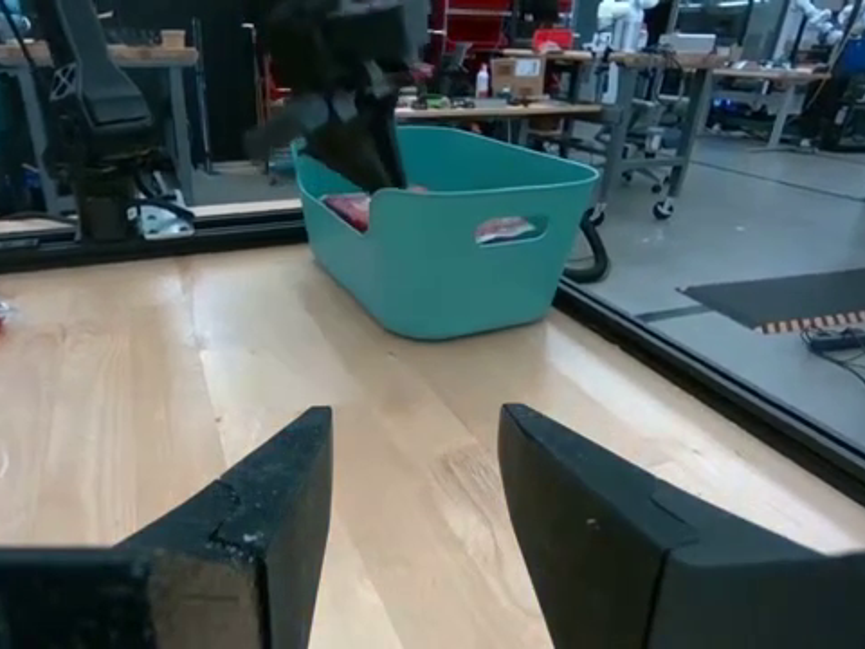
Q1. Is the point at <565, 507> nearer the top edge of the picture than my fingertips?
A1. no

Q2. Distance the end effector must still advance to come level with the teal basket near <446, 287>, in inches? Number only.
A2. 12.0

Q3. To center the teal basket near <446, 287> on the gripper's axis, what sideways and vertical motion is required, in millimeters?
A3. right: 51; down: 64

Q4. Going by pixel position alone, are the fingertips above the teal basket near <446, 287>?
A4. no

